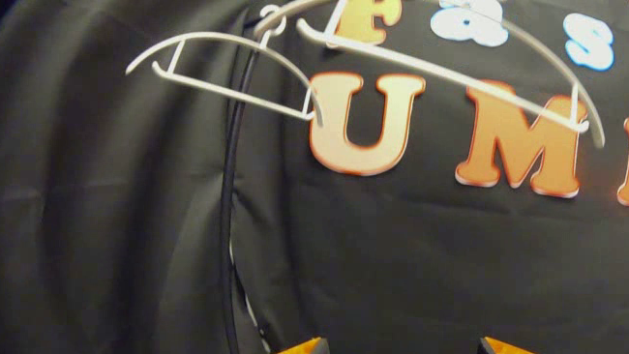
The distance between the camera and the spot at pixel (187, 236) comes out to 803 mm.
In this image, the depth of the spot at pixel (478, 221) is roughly 681 mm.
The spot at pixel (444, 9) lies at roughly 711 mm from the camera.
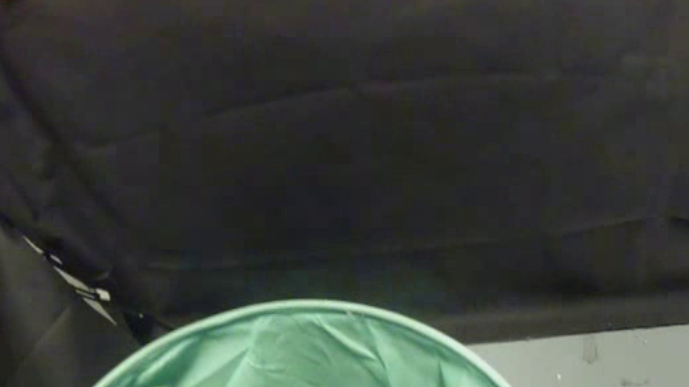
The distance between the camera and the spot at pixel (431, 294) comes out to 899 mm.
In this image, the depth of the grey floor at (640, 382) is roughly 761 mm.
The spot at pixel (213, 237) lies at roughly 815 mm from the camera.
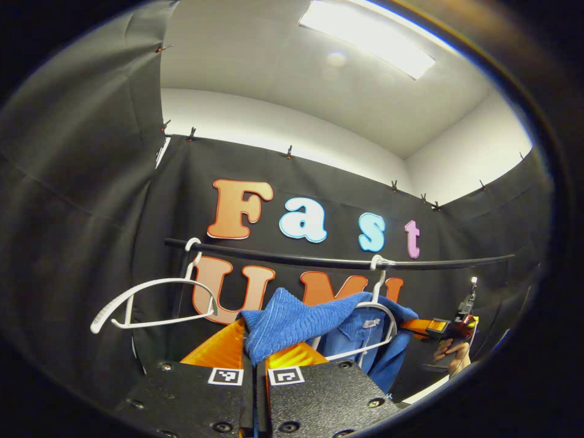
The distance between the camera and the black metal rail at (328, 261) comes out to 309 mm.
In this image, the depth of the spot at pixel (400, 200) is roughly 1168 mm.
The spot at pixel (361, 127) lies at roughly 2328 mm from the camera.
